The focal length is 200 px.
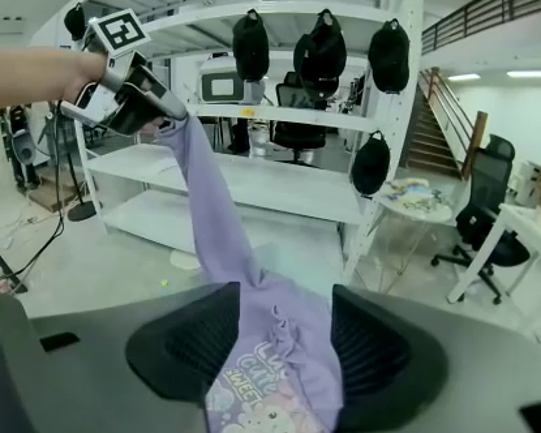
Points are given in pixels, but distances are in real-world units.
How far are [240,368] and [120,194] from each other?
223.3 centimetres

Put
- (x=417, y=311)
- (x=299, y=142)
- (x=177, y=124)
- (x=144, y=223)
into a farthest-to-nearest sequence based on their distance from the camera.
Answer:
(x=299, y=142) → (x=144, y=223) → (x=177, y=124) → (x=417, y=311)

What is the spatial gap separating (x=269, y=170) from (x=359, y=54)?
3.105 feet

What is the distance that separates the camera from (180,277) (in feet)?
4.028

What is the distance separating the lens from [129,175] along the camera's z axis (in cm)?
106.0

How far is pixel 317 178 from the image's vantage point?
47.56 inches

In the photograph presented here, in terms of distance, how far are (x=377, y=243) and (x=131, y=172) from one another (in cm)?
194.0

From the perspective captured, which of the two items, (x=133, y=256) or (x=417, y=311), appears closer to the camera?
(x=417, y=311)

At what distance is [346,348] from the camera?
0.264 feet

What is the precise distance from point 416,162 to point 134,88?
391.5cm

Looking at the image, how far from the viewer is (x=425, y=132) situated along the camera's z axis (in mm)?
3209

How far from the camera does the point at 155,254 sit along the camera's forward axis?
53.57 inches

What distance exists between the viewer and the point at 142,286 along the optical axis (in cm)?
113.9

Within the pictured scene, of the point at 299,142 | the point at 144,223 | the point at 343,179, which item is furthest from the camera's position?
the point at 299,142

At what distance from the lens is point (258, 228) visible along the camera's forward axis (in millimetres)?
1448

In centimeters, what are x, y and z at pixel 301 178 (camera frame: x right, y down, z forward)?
(19.4, -23.9, 118.6)

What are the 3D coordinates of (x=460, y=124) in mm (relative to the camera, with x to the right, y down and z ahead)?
(3805, -1731, 2599)

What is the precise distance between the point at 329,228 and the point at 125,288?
149.0cm

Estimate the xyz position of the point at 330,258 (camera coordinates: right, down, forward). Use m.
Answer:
(0.382, 0.279, 1.222)

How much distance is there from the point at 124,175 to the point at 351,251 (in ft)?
4.639

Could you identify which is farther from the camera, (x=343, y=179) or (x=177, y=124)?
(x=343, y=179)

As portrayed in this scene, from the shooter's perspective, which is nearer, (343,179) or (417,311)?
(417,311)

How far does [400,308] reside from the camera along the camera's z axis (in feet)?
0.206
